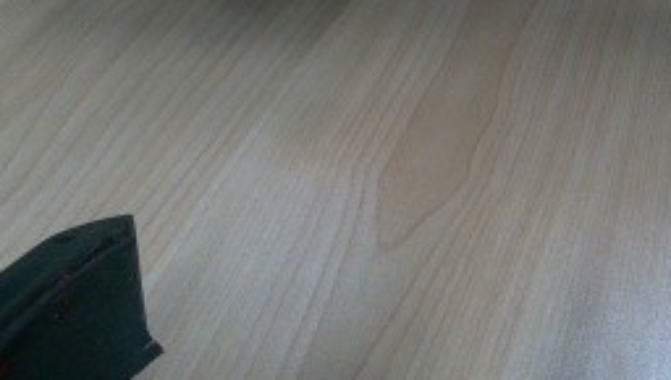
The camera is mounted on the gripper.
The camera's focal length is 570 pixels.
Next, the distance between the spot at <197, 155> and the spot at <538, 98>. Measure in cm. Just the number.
10.6
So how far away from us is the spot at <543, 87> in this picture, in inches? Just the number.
7.0
